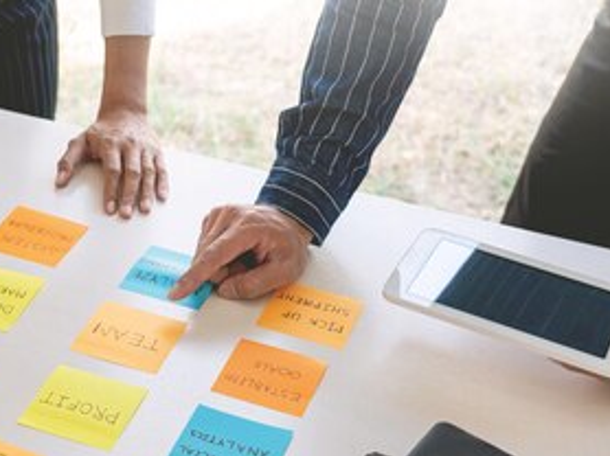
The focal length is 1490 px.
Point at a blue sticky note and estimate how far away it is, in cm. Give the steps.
Position in the image: (163, 277)
Opposite edges: (132, 266), (211, 292)
Size in pixels = √((211 − 132)² + (292 − 266)²) = 83 px
Actual size ≈ 6.7 cm
Depth = focal length × actual size ÷ size in pixels = 1490 × 6.7 ÷ 83 = 120.3 cm
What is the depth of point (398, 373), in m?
1.096
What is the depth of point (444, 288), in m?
1.119
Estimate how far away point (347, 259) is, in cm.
121.5
